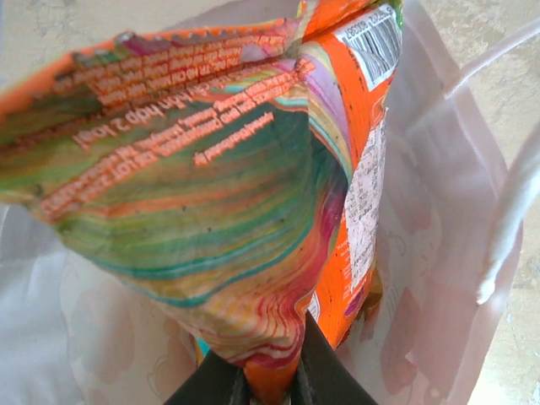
1. Distance of the spot at (527, 226) from the lens in cm?
Looks like 34.1 cm.
2. Check which of the spot at (135, 14) and the spot at (500, 346) is farther from the camera.
The spot at (135, 14), it's more distant.
3. what is distance of the spot at (526, 109) to the camera
I need it in cm.
The spot at (526, 109) sits about 35.0 cm away.
4. what's the real distance the spot at (500, 346) to the spot at (527, 226)
I need it in cm.
I get 12.7 cm.
5. Can you tell me which is farther away, the spot at (282, 365) or the spot at (62, 33)?
The farther one is the spot at (62, 33).
6. depth of the spot at (504, 76)
I need it in cm.
35.5 cm or so.
7. Tell me how far it is between the spot at (526, 109) and the spot at (62, 33). I need it in cm.
55.0 cm or so.
8. What's the 3D distance the spot at (504, 76) to the spot at (135, 14) in cm?
Close to 43.4 cm.
